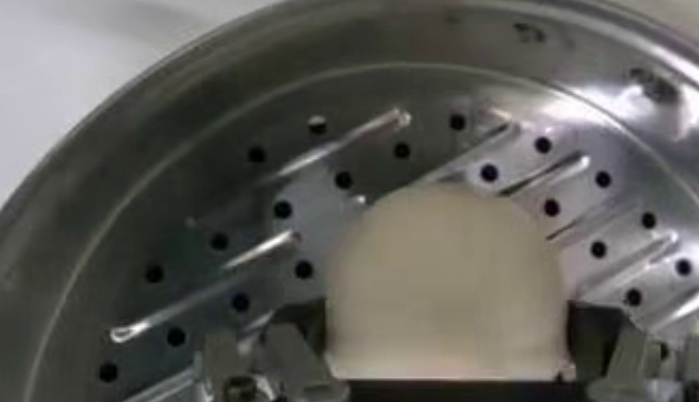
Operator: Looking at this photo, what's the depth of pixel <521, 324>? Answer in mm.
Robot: 207 mm from the camera.
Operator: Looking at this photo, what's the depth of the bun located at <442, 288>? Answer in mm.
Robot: 209 mm from the camera.
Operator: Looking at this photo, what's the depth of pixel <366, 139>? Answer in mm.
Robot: 256 mm from the camera.
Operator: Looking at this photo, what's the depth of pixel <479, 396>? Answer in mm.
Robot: 159 mm from the camera.
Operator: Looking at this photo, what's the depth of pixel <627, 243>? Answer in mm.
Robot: 254 mm from the camera.
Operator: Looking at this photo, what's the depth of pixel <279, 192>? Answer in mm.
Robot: 256 mm from the camera.
